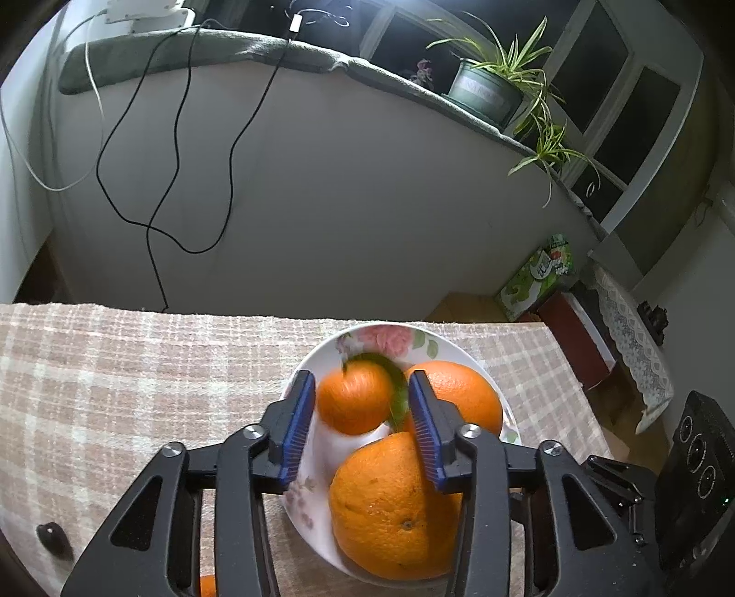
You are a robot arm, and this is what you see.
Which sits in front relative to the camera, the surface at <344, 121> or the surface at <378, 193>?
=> the surface at <344, 121>
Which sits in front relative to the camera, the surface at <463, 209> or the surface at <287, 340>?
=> the surface at <287, 340>
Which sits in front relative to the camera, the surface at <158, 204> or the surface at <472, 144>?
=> the surface at <158, 204>
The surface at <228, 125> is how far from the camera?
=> 284 mm
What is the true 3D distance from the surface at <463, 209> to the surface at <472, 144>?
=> 149 mm
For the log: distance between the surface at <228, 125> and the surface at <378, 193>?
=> 271 mm
